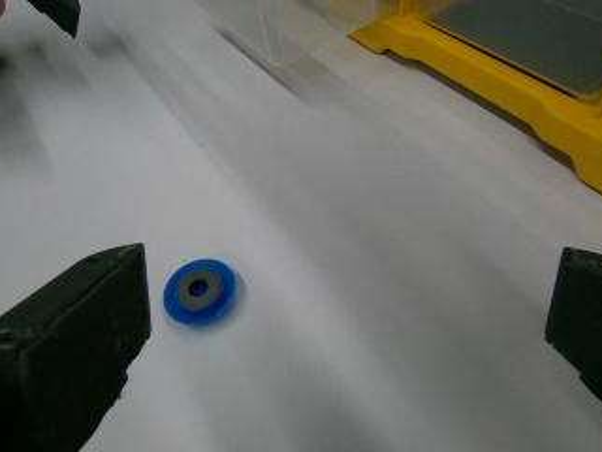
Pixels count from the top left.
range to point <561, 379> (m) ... 0.134
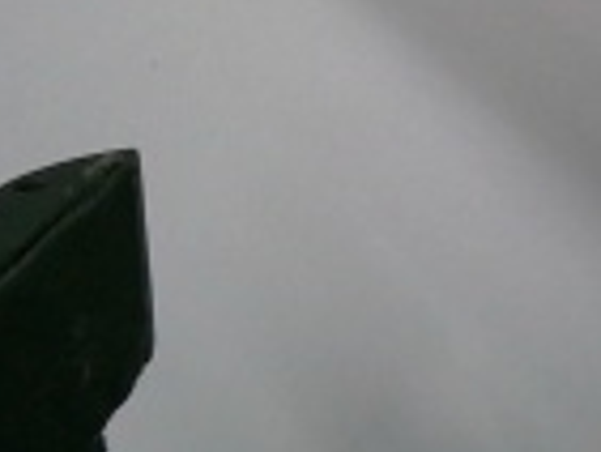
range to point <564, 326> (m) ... 0.147
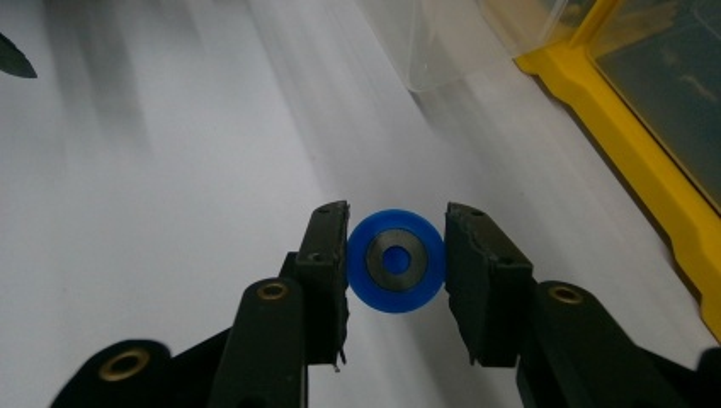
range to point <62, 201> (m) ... 0.184
